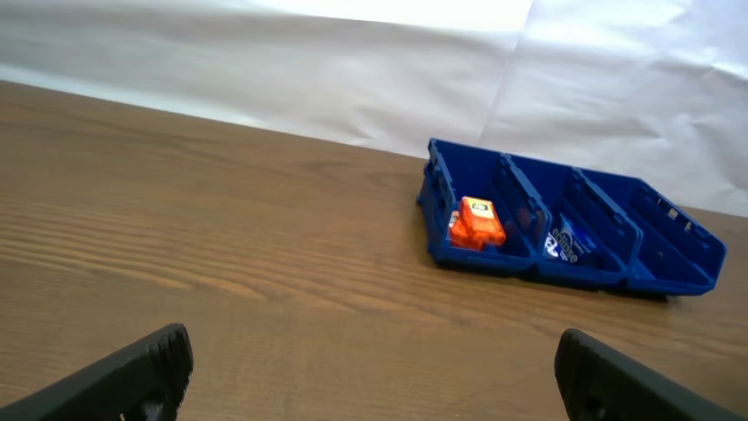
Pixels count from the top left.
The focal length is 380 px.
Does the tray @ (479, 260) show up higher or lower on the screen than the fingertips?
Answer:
higher
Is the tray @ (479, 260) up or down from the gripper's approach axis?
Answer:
down
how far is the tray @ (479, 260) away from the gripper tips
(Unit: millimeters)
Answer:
307mm
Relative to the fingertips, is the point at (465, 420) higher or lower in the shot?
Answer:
lower
